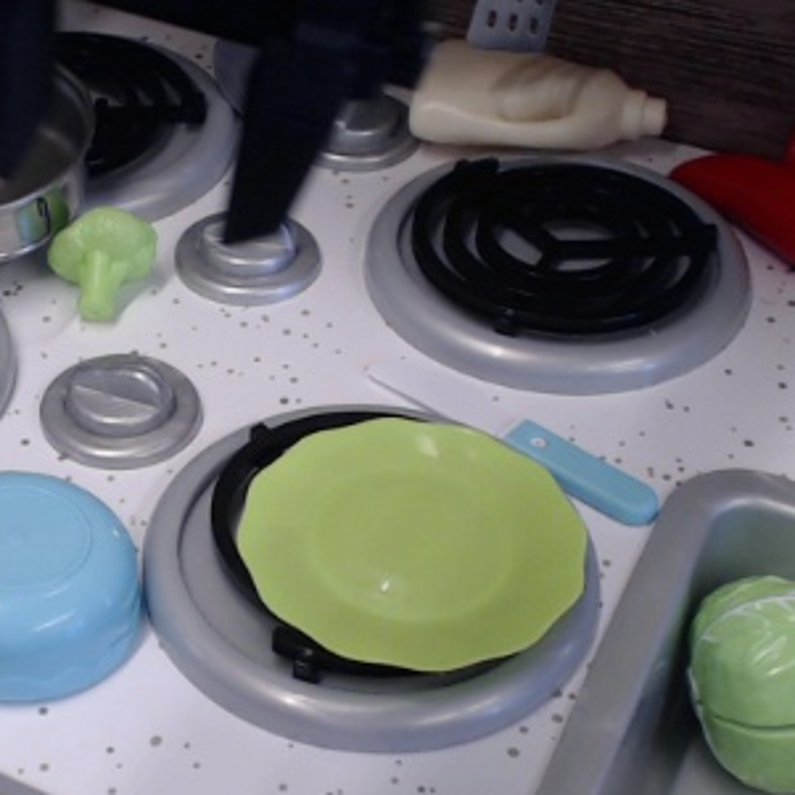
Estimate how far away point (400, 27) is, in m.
0.272
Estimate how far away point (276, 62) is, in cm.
27.1
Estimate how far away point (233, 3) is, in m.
0.276
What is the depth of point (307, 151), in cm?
28.4
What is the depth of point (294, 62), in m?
0.270
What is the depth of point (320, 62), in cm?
26.8
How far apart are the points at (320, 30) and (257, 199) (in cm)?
3.8
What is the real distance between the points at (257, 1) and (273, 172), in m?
0.030
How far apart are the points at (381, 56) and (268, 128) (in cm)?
2.3
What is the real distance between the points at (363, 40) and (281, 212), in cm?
3.6
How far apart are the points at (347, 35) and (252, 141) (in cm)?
2.8
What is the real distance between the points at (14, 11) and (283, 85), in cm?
5.9
